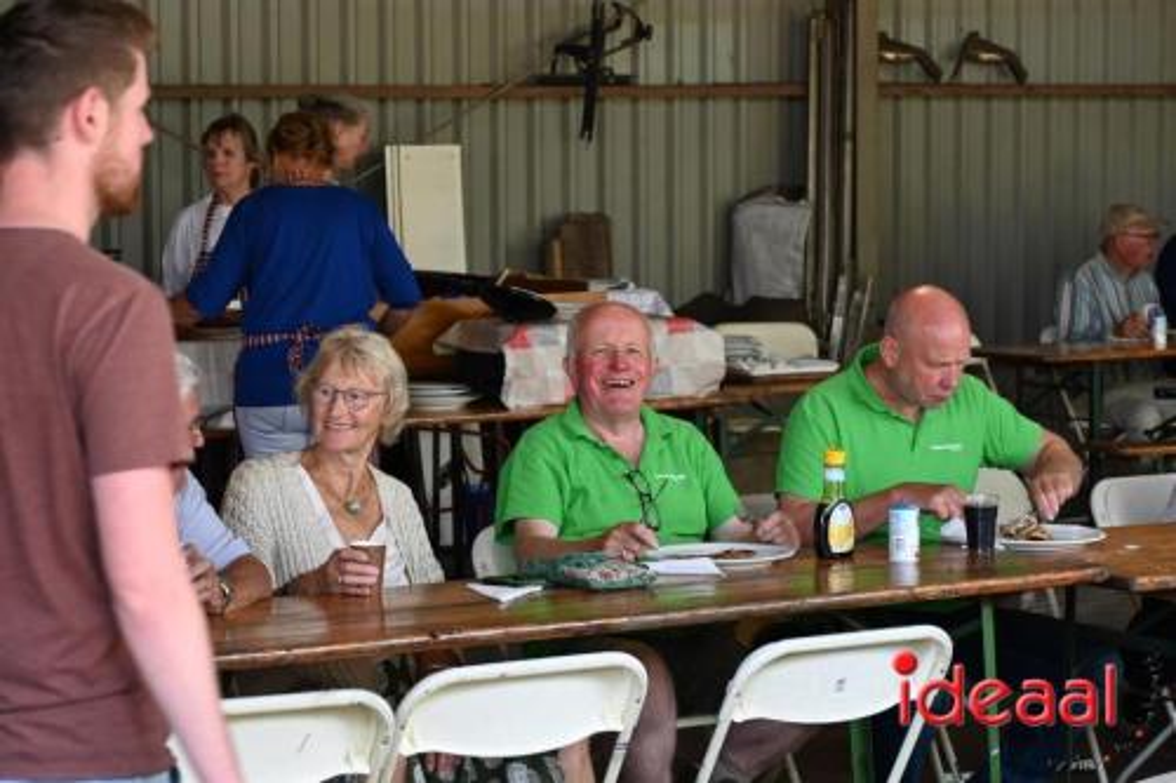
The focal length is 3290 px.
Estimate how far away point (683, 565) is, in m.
6.511
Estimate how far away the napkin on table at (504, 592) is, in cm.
613.5
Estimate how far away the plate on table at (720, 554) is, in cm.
677.6
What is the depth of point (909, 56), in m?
17.508
